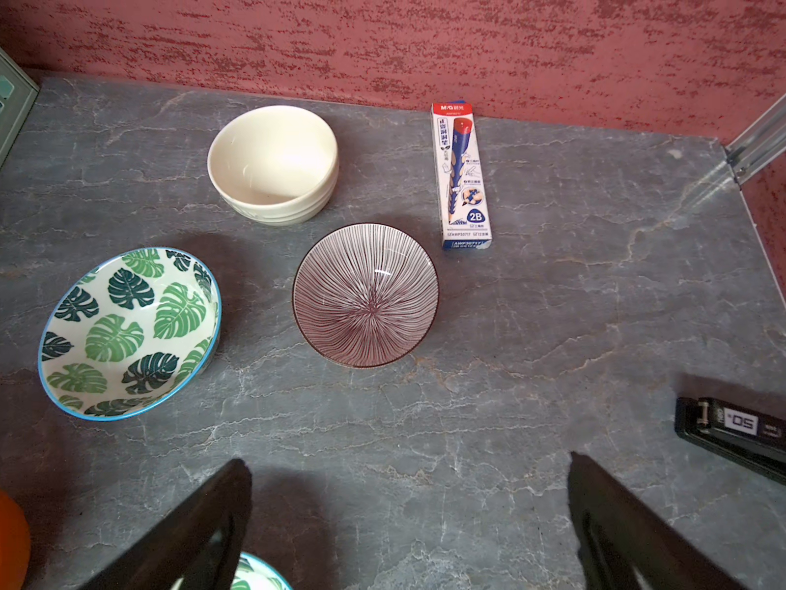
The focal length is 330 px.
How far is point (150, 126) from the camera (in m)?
0.390
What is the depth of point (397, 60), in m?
0.394
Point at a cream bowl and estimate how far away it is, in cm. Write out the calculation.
Pixel: (273, 152)
Opposite edges: (272, 105), (272, 224)
Size in the image = 224 - 105 = 119 px
Physical size ~ 11.7 cm
Distance from the camera = focal length * physical size / size in the image = 330 * 11.7 / 119 = 32.4 cm
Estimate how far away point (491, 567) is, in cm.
23.5
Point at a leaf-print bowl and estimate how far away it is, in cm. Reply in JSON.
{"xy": [132, 328], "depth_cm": 28.1}
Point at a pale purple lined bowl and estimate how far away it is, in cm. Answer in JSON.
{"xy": [365, 293], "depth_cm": 30.4}
